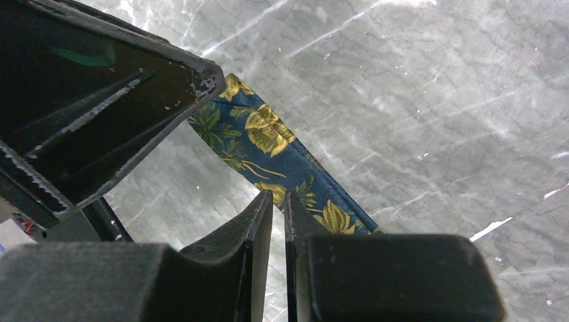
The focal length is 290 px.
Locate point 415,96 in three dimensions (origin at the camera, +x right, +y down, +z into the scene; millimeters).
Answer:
(65, -33, 151)

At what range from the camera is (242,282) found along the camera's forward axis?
64 millimetres

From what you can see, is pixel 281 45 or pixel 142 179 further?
pixel 142 179

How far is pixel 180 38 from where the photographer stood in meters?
0.196

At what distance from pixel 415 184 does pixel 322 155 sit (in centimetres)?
5.3

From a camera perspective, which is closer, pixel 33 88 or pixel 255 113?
pixel 33 88

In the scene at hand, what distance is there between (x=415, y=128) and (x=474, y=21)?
0.057 m

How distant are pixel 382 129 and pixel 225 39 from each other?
0.368 ft

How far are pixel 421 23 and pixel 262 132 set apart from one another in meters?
0.099

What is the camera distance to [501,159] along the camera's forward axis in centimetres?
14.1

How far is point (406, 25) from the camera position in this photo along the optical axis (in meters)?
0.149

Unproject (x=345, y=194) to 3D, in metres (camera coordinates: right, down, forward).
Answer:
(0.032, 0.020, 0.167)

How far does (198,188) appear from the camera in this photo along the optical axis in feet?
0.672

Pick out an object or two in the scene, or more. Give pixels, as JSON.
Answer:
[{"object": "tie", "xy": [265, 131]}]

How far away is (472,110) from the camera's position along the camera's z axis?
143 mm

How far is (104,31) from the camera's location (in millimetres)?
92

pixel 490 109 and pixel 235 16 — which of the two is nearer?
pixel 490 109

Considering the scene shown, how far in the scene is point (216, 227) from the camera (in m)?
0.203
